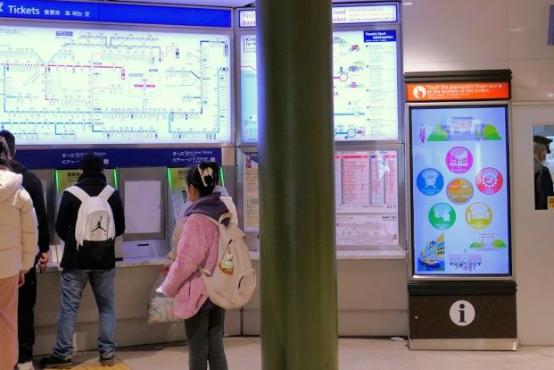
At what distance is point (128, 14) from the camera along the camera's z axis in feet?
26.2

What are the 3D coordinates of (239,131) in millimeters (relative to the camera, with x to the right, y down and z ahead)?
(-332, -477, 8327)

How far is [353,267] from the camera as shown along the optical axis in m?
8.05

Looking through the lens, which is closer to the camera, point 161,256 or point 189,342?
point 189,342

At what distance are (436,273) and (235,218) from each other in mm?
2881

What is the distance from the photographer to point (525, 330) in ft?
25.1

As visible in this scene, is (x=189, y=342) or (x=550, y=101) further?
(x=550, y=101)

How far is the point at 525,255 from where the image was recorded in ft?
25.0

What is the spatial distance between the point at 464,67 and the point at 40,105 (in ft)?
11.5

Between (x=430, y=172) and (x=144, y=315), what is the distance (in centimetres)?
268

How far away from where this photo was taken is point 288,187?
592cm

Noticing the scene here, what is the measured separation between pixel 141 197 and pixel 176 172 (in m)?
0.37

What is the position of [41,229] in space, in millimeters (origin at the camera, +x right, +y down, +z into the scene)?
(-1743, 322, 7021)

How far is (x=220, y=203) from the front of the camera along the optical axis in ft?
17.3

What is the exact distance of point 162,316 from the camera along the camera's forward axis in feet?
25.1

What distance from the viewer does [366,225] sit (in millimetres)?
8065

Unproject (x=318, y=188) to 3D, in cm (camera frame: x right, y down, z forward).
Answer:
(27, 2, 594)

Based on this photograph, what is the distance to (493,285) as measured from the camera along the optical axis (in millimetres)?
7455

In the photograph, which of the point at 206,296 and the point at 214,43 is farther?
the point at 214,43

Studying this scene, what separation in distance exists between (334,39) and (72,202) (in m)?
2.62

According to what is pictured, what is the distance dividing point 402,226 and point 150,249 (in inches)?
86.9
